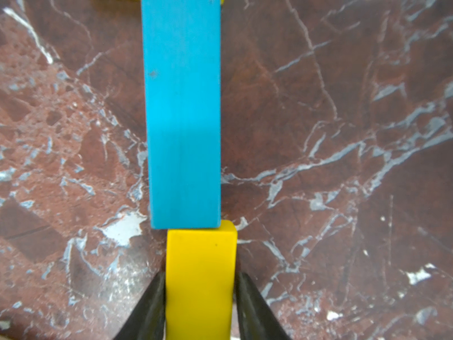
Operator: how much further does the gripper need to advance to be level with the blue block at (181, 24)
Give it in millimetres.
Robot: about 24 mm
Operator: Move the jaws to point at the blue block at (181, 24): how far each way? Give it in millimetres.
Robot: 8 mm to the left / 102 mm up
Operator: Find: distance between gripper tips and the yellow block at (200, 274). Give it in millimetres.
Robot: about 18 mm
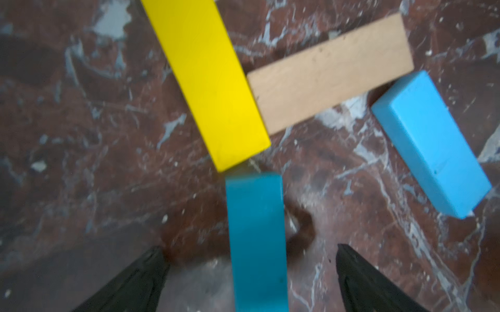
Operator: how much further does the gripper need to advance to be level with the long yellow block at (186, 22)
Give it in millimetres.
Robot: about 34 mm
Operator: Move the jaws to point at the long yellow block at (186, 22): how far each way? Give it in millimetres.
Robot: 28 mm to the left / 103 mm up
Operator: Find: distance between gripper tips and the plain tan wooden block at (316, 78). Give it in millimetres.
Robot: about 94 mm
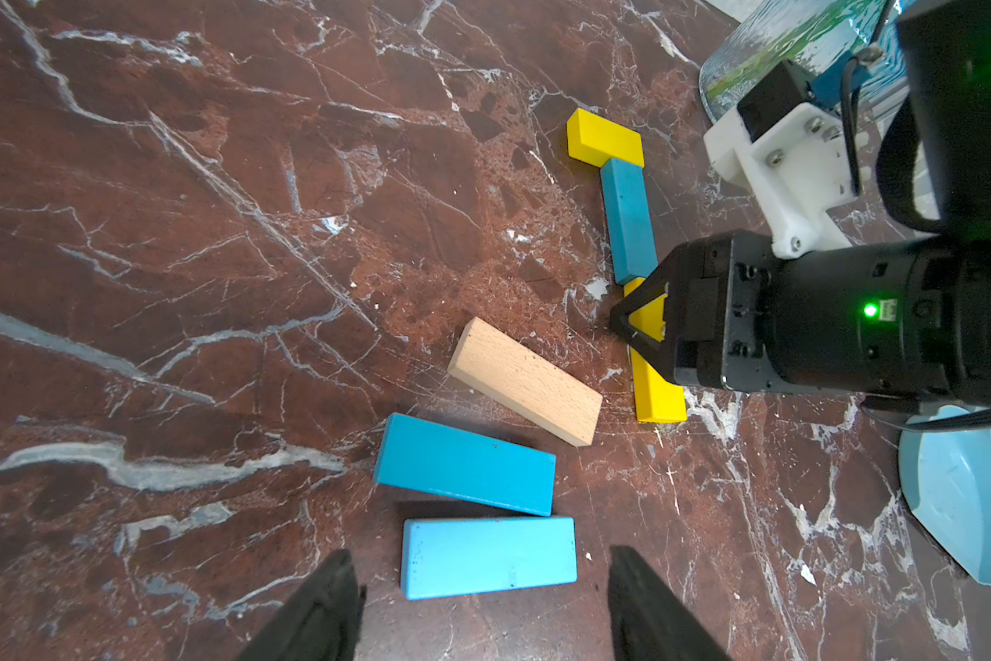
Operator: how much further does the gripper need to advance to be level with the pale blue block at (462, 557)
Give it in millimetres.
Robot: about 56 mm
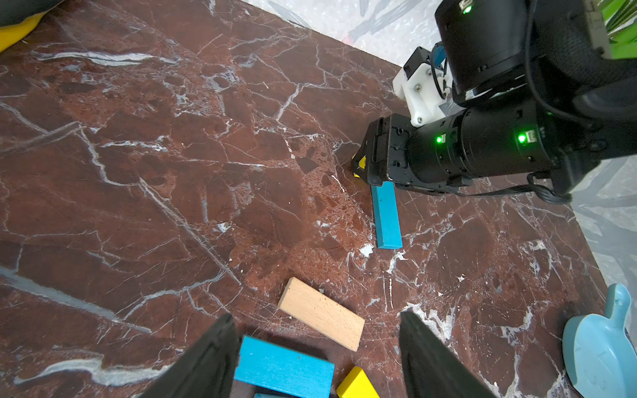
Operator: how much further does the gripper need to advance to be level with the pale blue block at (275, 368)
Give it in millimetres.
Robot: about 48 mm
